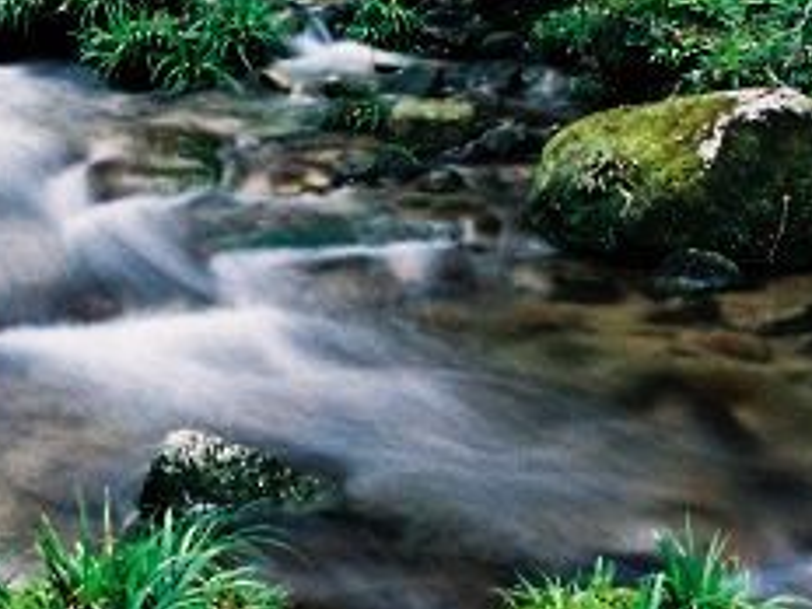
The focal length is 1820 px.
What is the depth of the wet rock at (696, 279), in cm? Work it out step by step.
Edge pixels: (650, 281), (740, 270)
Physical span: about 34.0 cm
Span in pixels = sqrt((740 - 650)^2 + (281 - 270)^2) = 91 px
Distance = focal length * physical span / span in pixels = 1820 * 34.0 / 91 = 680.0 cm
